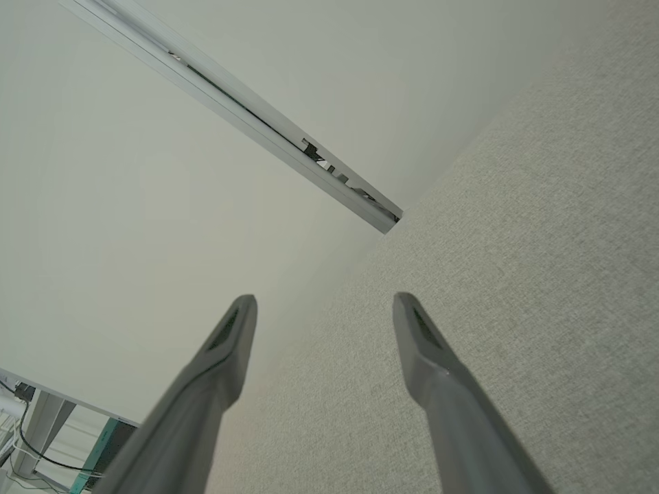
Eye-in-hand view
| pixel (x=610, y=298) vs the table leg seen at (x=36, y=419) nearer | Pixel (x=610, y=298). |
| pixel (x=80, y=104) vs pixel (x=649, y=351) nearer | Pixel (x=649, y=351). |
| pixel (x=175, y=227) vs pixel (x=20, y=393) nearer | Pixel (x=175, y=227). |
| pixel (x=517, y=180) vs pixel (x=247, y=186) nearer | Pixel (x=517, y=180). |
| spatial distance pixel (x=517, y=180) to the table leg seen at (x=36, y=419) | 155.0 centimeters. |
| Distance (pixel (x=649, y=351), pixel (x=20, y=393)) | 168.1 centimeters. |
